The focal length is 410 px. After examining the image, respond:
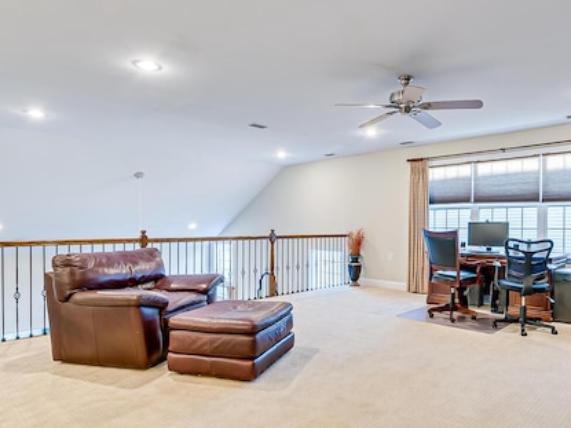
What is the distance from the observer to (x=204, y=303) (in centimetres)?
400

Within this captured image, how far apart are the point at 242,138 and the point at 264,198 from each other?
3342mm

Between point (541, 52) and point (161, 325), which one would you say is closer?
point (541, 52)

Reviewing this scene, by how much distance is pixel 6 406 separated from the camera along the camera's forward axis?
2796 millimetres

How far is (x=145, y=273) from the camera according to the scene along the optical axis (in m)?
4.22

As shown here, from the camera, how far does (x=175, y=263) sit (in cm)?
996

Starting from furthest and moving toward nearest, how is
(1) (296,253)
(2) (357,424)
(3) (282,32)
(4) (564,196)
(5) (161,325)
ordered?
(1) (296,253) > (4) (564,196) > (5) (161,325) > (3) (282,32) > (2) (357,424)

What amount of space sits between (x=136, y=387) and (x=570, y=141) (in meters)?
5.44

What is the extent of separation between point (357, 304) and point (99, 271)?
3237 millimetres

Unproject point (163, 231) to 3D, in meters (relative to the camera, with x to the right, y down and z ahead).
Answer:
(-2.64, 0.41, 9.57)

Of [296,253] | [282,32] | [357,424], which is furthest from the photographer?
[296,253]

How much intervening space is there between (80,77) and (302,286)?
5.88 meters

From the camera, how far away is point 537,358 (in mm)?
3188

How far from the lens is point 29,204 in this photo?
7.20 metres

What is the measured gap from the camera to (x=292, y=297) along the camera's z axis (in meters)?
6.17

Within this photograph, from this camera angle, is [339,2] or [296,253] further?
[296,253]

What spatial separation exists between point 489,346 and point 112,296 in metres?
3.28

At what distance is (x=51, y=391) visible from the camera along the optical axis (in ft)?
9.89

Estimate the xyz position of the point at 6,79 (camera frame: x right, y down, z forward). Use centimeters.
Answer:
(-248, -122, 415)

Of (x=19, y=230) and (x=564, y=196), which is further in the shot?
(x=19, y=230)

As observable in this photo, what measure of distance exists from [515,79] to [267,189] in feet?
21.9

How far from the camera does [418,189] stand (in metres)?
6.46

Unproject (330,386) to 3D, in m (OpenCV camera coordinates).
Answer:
(0.33, 1.22, 2.84)
